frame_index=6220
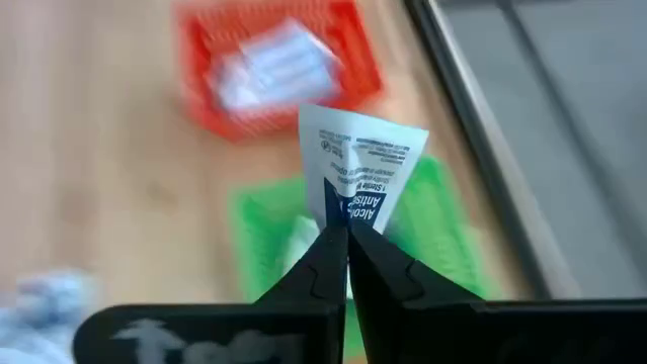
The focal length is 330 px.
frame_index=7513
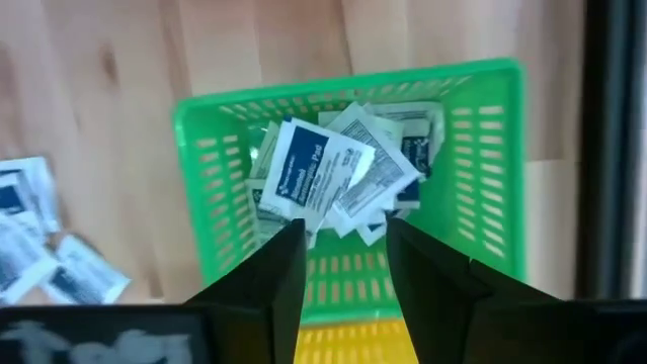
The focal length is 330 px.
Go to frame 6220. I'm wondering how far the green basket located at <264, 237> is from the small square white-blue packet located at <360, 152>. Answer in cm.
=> Around 17.5 cm.
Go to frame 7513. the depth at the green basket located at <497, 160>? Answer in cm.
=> About 15.9 cm from the camera.
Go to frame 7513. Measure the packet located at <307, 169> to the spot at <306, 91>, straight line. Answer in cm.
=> I get 3.9 cm.
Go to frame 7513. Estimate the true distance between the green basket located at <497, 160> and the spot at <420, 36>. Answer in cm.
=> Approximately 8.4 cm.
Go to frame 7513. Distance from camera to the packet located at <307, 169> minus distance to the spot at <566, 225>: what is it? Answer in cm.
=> Depth difference is -4.3 cm.
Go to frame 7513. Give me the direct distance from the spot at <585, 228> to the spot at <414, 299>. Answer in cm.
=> 17.7 cm
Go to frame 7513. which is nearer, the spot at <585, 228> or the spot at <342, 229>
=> Pretty sure it's the spot at <342, 229>.
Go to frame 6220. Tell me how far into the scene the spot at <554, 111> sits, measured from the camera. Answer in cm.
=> 121.4 cm or so.
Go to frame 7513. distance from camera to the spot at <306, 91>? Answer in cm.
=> The camera is 14.2 cm from the spot at <306, 91>.
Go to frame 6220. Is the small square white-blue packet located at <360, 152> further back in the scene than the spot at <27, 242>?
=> No.
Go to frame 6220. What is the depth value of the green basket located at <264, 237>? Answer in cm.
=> 26.7 cm.
